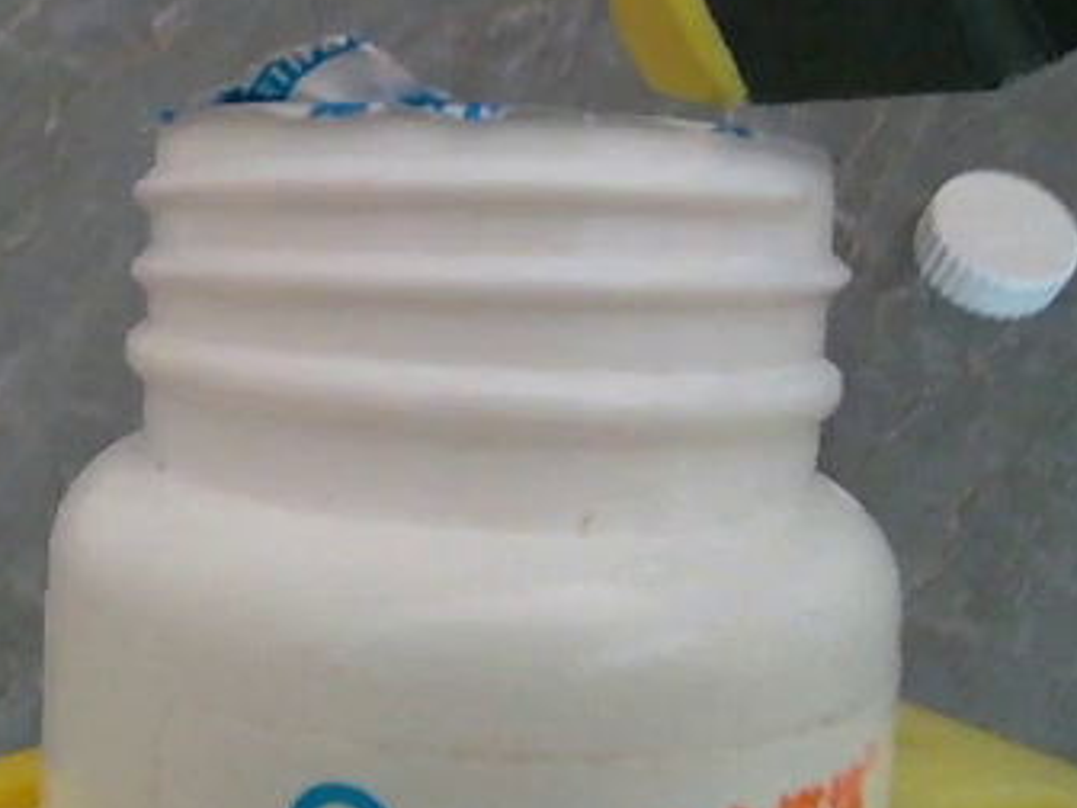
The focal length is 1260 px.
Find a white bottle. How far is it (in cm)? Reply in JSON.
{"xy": [475, 620], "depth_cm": 5.3}
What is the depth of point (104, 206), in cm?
35.7
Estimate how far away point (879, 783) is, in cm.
6.2
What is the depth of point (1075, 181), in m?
0.377
